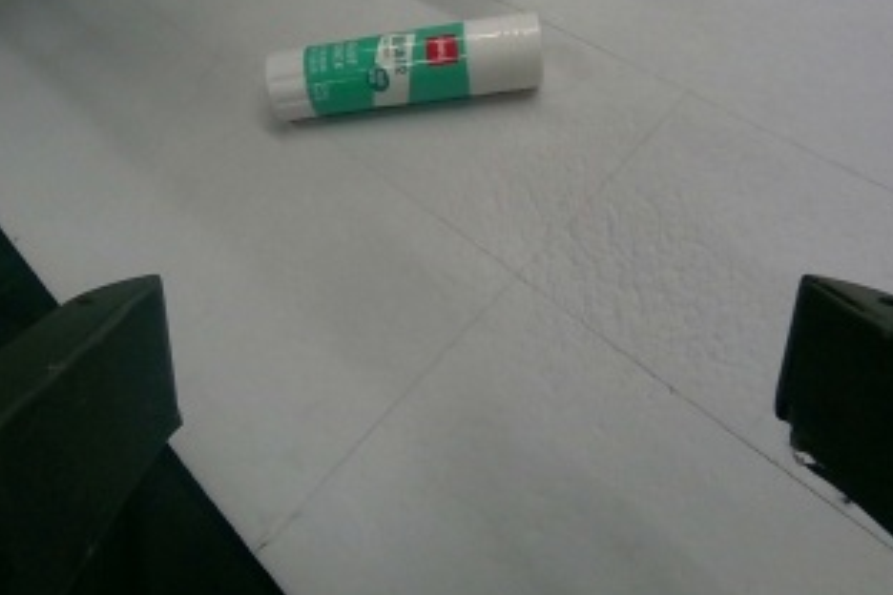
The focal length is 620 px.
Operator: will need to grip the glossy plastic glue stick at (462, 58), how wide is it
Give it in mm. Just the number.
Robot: 24
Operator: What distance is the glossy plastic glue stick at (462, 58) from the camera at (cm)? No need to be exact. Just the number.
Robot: 21
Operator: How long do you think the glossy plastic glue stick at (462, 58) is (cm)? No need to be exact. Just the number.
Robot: 9
